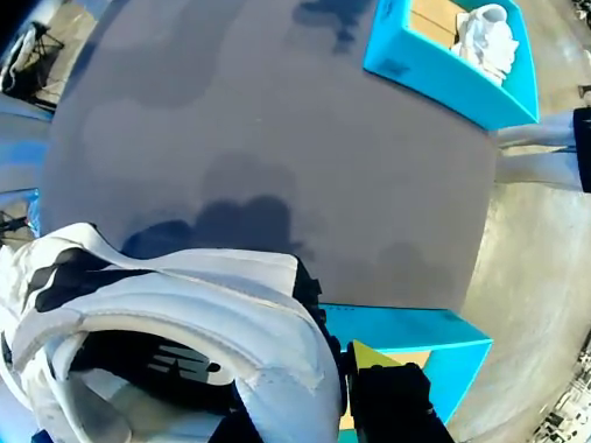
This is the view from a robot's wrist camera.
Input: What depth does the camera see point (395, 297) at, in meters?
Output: The z-distance from the camera to point (395, 297) is 0.405 m.
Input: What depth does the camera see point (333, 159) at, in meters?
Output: The z-distance from the camera to point (333, 159) is 0.368 m.
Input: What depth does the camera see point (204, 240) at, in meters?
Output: The z-distance from the camera to point (204, 240) is 0.365 m.
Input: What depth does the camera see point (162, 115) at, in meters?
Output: The z-distance from the camera to point (162, 115) is 0.334 m.
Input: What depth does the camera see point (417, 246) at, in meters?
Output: The z-distance from the camera to point (417, 246) is 0.397 m.
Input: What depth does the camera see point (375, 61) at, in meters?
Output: The z-distance from the camera to point (375, 61) is 0.313 m.
